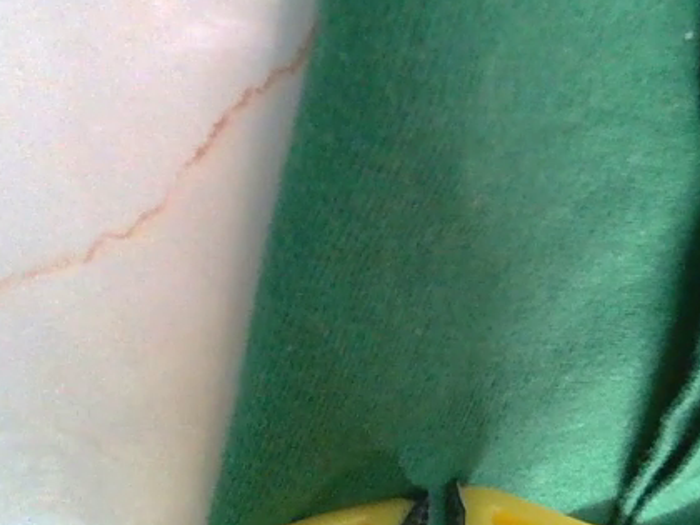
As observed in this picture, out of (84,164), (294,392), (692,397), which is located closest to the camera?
(84,164)

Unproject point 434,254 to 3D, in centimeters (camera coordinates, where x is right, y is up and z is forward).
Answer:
(0.9, 0.1, 7.2)

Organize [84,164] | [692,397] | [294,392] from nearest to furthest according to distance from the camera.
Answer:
[84,164] < [294,392] < [692,397]

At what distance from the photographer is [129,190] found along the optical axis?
5.4 cm

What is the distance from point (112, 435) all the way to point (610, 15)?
65 mm

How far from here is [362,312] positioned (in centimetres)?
7.2

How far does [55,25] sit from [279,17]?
16 mm

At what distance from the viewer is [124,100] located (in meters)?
0.05

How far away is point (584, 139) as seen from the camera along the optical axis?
7.2cm

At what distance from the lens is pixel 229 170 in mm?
56

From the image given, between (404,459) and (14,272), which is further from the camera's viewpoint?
(404,459)

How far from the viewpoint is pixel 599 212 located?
0.08 m

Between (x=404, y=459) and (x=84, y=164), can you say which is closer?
(x=84, y=164)

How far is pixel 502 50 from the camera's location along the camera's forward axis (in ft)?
0.20

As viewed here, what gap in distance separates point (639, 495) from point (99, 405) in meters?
0.08

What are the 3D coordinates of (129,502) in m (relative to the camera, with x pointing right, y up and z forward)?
(-0.023, -0.025, 0.071)

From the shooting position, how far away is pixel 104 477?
0.07 metres

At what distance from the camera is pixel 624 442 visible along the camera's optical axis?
9.5cm

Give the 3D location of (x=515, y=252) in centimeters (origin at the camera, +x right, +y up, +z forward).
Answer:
(2.0, 0.1, 7.6)

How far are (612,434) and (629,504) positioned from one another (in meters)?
0.02

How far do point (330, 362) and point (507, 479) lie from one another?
36mm

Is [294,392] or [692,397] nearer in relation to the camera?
[294,392]

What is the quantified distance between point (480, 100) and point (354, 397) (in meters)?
0.04
